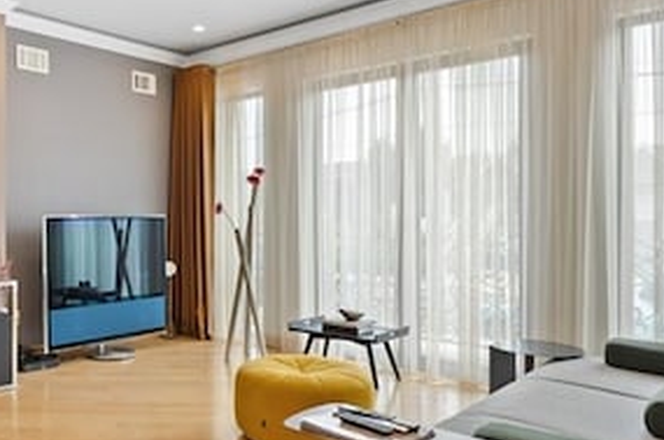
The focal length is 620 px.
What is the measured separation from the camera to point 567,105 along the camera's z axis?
14.0ft

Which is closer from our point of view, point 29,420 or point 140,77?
point 29,420

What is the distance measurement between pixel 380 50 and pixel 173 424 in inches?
124

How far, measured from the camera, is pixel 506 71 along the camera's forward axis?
4.51m

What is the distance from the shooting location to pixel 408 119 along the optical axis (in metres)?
4.87

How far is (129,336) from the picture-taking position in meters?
5.07

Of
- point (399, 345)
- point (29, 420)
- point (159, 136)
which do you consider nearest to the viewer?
point (29, 420)

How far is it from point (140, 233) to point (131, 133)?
1.05 m

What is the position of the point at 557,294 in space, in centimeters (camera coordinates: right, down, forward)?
(129, 45, 430)

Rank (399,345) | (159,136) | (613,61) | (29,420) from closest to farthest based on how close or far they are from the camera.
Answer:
(29,420) → (613,61) → (399,345) → (159,136)

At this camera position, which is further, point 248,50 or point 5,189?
point 248,50

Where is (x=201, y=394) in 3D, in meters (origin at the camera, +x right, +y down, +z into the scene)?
(-0.89, 1.17, 4.11)

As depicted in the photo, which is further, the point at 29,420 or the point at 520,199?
the point at 520,199

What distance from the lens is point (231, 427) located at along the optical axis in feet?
11.6

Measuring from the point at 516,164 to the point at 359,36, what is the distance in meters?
1.57

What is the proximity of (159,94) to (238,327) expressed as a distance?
2.41 meters

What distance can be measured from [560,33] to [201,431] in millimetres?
3229

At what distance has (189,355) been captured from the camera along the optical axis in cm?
523

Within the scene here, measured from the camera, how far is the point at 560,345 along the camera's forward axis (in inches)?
165

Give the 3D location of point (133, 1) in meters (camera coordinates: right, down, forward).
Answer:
(-1.53, -1.70, 4.58)

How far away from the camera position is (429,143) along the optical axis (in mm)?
4787

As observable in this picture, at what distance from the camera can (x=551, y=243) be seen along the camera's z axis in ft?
14.1

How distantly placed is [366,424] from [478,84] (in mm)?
3165
